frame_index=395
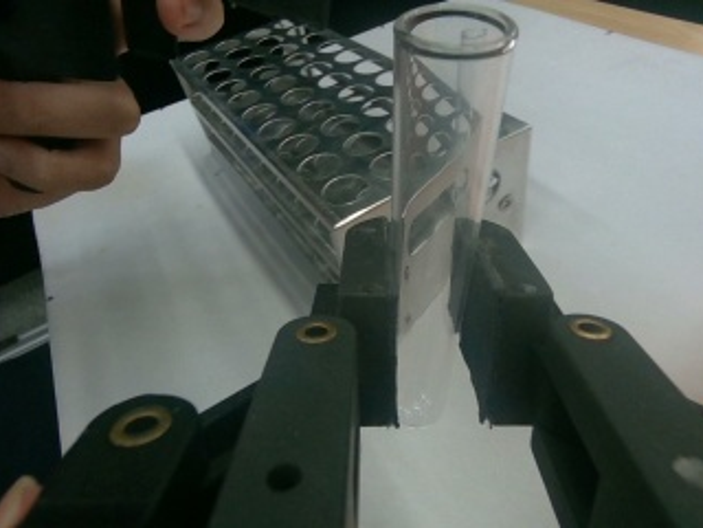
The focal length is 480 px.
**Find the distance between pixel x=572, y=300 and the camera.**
22.3 centimetres

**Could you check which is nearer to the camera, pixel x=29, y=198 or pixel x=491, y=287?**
Pixel x=491, y=287

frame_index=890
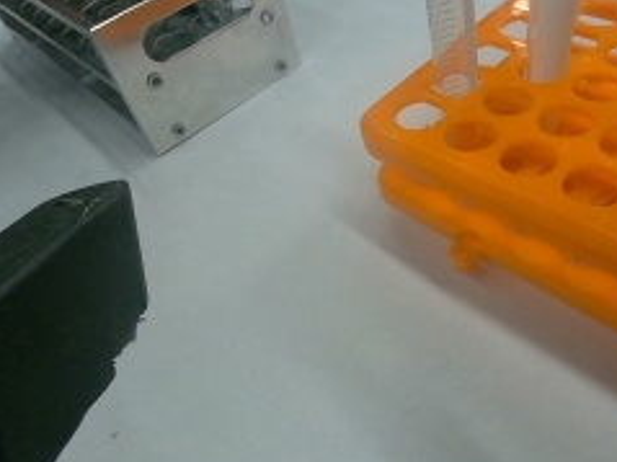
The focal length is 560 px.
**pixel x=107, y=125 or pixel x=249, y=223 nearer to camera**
Pixel x=249, y=223

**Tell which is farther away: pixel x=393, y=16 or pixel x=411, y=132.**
Pixel x=393, y=16

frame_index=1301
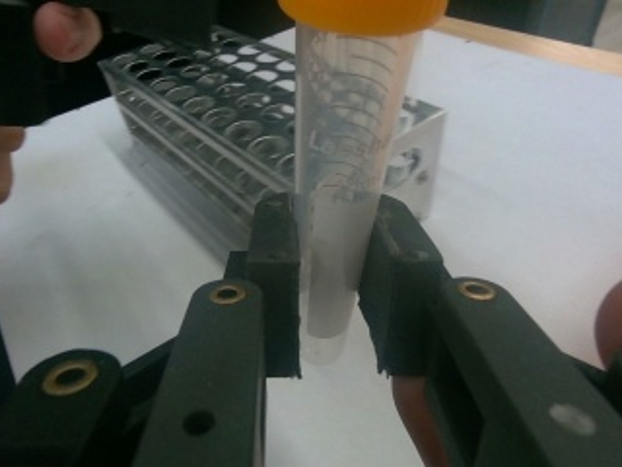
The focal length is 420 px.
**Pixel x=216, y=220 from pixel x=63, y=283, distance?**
10.1 centimetres

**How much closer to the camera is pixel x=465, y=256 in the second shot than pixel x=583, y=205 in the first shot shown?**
7.4 centimetres

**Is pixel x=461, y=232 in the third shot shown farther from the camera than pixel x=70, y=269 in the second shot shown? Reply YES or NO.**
YES

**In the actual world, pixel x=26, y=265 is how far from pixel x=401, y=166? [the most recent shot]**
24.3 centimetres

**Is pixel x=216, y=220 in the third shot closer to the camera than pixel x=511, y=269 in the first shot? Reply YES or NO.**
NO

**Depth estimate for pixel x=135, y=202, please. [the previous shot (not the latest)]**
28.5 centimetres

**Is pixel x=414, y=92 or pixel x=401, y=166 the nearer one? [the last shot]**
Pixel x=401, y=166

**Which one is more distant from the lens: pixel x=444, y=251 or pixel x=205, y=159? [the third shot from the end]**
Pixel x=205, y=159

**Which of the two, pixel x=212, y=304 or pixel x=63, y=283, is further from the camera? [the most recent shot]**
Pixel x=63, y=283

